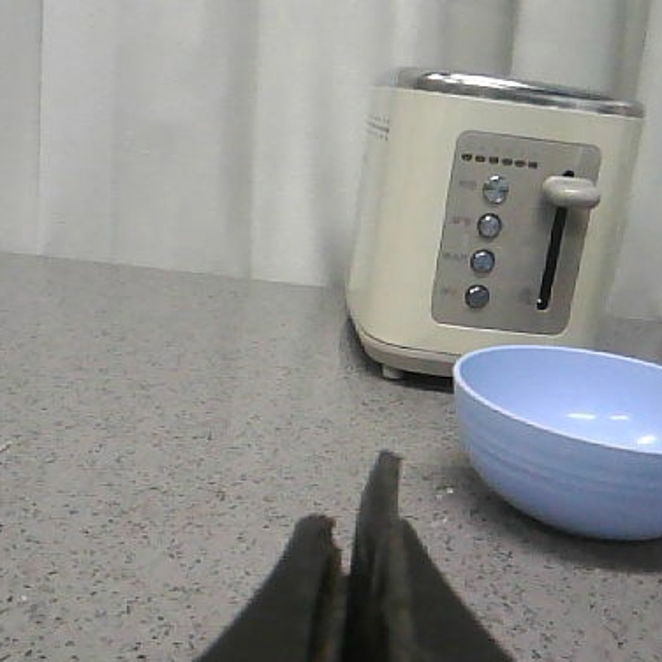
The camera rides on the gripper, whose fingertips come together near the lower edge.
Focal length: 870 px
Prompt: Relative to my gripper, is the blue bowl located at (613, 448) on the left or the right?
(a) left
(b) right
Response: b

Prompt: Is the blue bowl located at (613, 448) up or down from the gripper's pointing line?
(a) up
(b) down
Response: b

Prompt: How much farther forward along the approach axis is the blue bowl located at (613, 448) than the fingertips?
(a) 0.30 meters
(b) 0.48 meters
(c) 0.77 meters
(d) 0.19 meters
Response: d

